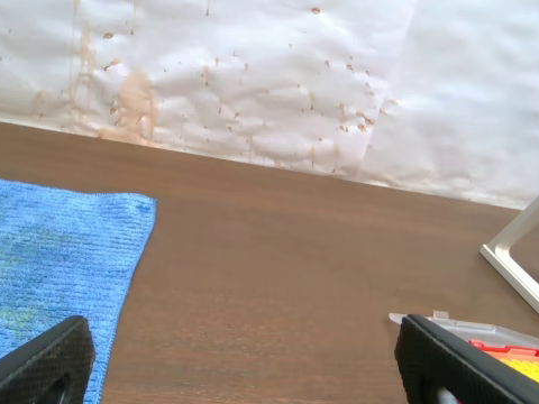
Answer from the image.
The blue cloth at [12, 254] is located 311 mm from the end effector's fingertips.
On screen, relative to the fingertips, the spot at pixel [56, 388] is lower.
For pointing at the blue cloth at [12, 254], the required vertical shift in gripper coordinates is down.
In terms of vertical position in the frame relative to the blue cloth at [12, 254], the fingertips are further down.
